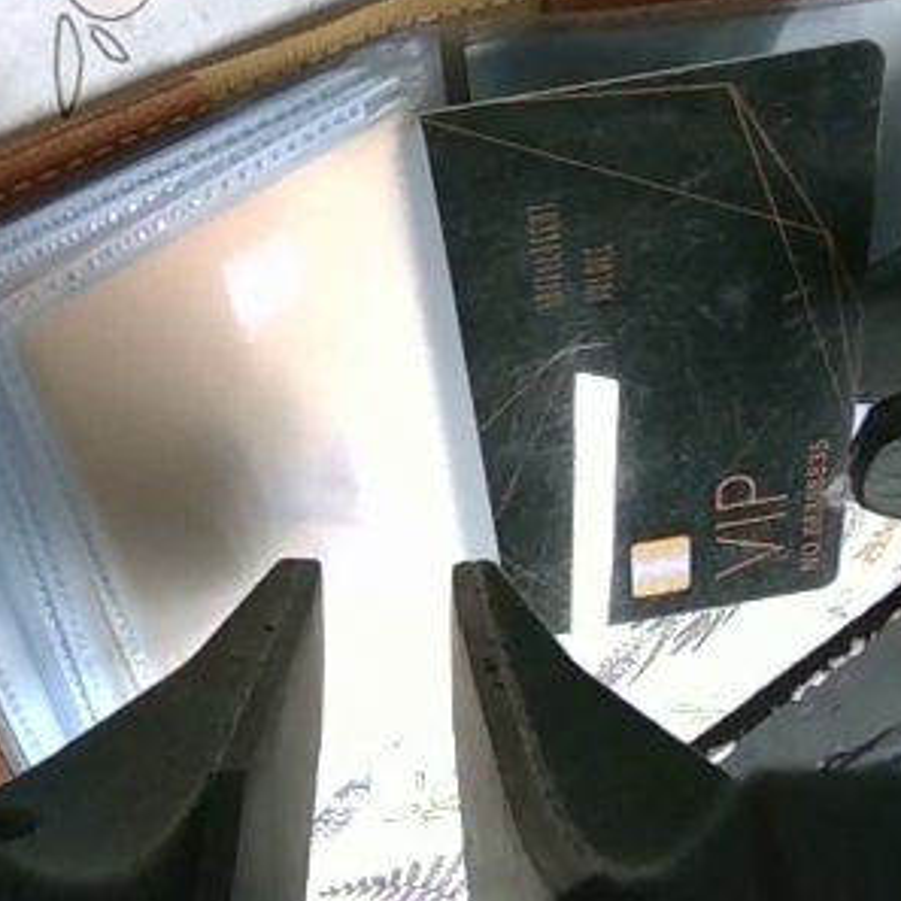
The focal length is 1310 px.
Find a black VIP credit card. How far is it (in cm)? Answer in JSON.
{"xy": [647, 195], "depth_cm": 15.4}
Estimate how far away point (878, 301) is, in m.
0.166
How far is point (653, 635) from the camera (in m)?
0.251
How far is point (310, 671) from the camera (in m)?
0.133
